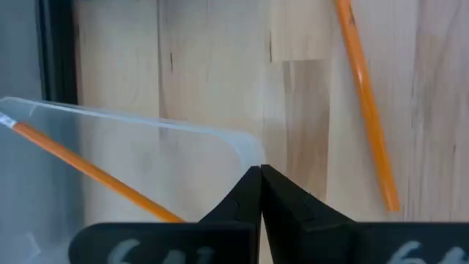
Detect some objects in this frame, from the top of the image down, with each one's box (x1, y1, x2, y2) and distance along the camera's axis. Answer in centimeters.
- orange pencil: [336, 0, 399, 211]; 13.8 cm
- clear plastic container: [0, 98, 265, 264]; 18.3 cm
- orange pencil: [0, 112, 184, 222]; 17.9 cm

